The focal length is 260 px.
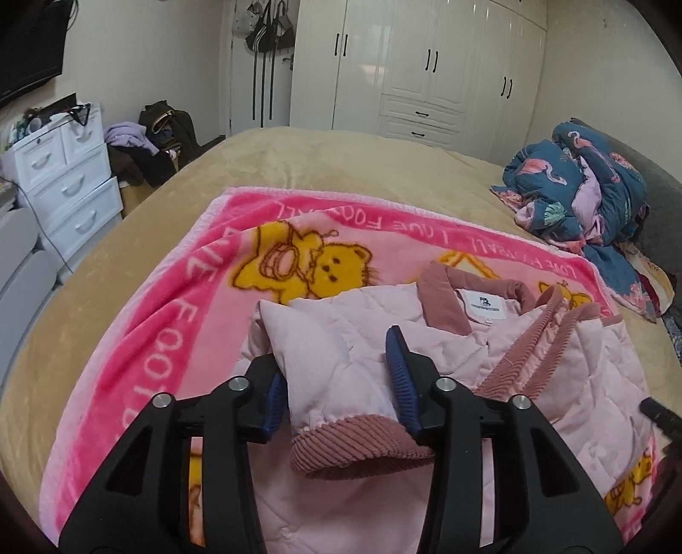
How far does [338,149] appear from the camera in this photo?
1013 mm

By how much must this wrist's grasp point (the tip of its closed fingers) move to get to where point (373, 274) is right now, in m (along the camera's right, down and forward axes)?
(0.053, -0.030, 0.293)

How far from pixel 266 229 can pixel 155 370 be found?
11.12 inches

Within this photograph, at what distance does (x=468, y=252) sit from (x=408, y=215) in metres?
0.160

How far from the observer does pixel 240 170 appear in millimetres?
737

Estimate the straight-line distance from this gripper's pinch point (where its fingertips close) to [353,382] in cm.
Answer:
4.2

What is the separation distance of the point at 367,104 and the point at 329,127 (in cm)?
41.5

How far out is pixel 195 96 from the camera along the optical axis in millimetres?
1896

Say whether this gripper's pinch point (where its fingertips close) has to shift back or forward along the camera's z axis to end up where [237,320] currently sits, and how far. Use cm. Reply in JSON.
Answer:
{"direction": "forward", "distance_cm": 18.9}

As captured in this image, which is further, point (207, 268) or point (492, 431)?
point (207, 268)

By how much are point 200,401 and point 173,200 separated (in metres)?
0.671

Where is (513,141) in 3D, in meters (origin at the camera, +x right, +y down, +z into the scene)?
(1.793, -1.352, 2.044)

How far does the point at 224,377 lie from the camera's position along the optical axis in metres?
0.259

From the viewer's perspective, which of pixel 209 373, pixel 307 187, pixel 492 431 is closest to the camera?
pixel 492 431

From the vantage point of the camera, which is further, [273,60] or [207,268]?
[273,60]

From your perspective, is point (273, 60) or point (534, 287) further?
point (273, 60)

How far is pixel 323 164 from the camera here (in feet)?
2.760

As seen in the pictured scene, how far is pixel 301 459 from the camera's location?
2.86 inches

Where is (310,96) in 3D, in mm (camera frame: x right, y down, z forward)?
(-273, -1561, 1951)

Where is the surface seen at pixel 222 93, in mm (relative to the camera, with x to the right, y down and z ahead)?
(-1388, -2086, 2336)

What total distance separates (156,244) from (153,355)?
10.66 inches

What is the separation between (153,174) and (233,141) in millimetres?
544

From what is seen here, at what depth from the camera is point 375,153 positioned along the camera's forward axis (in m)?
1.043

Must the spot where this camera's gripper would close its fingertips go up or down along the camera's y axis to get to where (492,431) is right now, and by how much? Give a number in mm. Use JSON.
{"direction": "down", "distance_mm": 17}

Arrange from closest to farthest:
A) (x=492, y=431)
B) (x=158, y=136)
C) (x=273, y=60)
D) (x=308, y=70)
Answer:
(x=492, y=431), (x=158, y=136), (x=308, y=70), (x=273, y=60)

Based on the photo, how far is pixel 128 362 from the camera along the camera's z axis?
231 millimetres

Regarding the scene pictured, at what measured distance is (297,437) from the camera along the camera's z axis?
0.255ft
